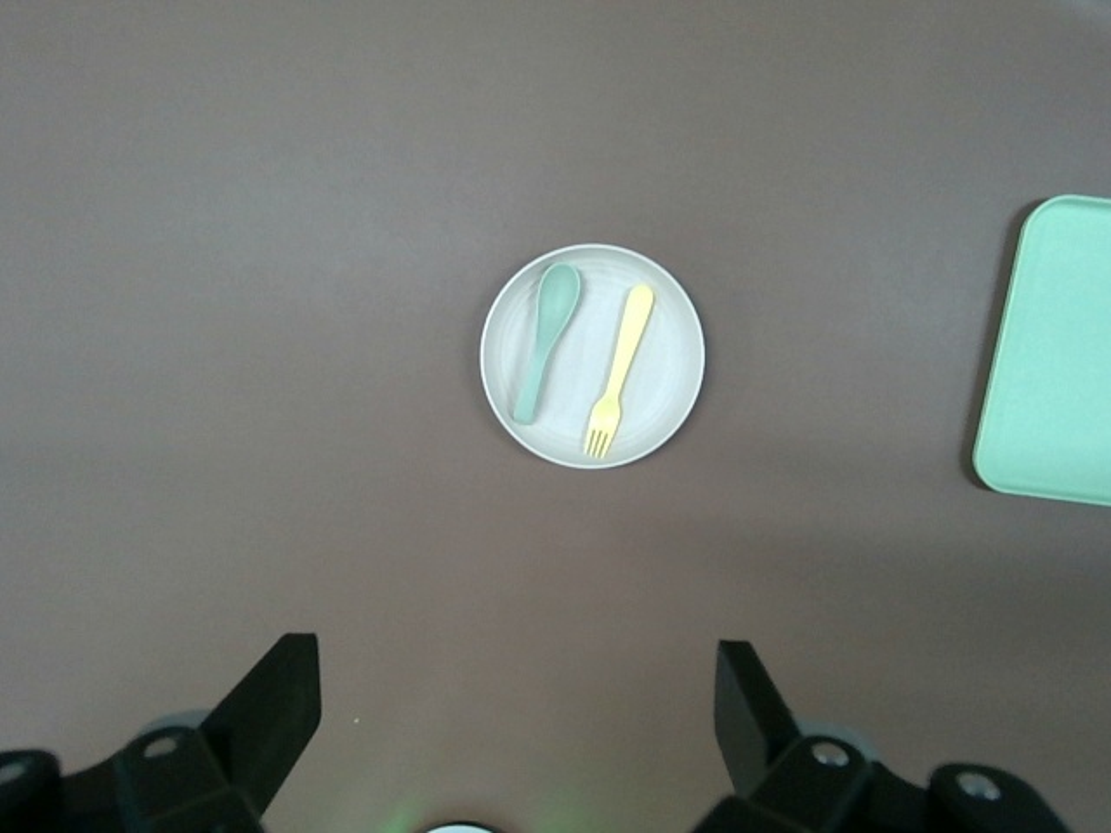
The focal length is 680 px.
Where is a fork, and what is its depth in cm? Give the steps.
Position in the image: (637, 304)
Opposite edges: (593, 455), (647, 284)
Size in the image = sqrt((647 - 593)^2 + (455 - 284)^2) = 179 px
Real size: about 16.2 cm
Depth = focal length * real size / size in the image = 680 * 16.2 / 179 = 61.5 cm
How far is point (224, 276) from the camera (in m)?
0.624
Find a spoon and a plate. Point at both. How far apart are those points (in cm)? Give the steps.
Spoon: pixel (561, 285), depth: about 60.2 cm
Plate: pixel (665, 373), depth: about 61.7 cm
Gap across the image: about 12.3 cm
Depth gap = 61.7 - 60.2 = 1.5 cm
Straight-line distance = sqrt(gap across the image^2 + depth gap^2) = sqrt(12.3^2 + 1.5^2) = 12.4 cm
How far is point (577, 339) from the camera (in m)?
0.619
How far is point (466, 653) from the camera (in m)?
0.663
